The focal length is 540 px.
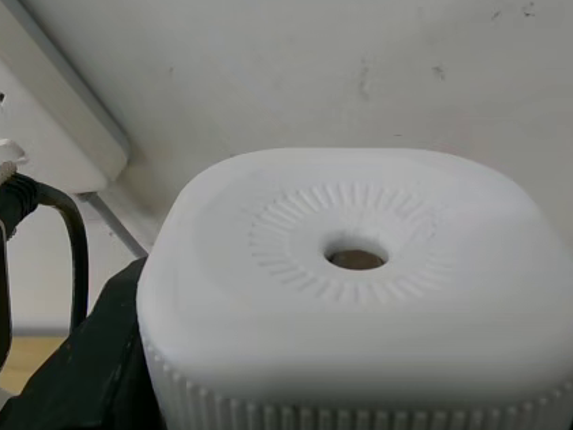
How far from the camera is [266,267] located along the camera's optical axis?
0.212ft

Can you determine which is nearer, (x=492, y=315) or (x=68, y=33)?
(x=492, y=315)

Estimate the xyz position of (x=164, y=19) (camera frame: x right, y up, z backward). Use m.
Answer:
(-0.049, 0.078, -0.211)

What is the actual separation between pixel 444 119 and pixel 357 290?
16.6 cm

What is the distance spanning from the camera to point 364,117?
0.22 metres

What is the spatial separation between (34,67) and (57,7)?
27 millimetres

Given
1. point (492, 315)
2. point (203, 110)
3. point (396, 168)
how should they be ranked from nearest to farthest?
point (492, 315) < point (396, 168) < point (203, 110)

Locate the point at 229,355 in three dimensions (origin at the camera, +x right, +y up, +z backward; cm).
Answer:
(-0.6, -1.5, -5.6)

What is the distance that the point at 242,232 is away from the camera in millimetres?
70

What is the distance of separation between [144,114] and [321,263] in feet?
0.68

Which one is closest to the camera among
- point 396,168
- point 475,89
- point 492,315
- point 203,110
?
point 492,315

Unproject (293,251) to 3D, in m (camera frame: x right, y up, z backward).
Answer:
(0.001, -0.005, -0.068)

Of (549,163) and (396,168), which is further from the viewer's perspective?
(549,163)

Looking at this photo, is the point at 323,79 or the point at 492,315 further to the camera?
the point at 323,79

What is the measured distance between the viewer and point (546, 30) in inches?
6.90

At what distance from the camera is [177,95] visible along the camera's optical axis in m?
0.24

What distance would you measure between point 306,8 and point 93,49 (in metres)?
0.10

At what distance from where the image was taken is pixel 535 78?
189 millimetres

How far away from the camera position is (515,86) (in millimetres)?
193

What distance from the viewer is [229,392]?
0.06 m

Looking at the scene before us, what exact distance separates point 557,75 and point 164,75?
158mm

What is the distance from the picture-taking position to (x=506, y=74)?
0.624 ft
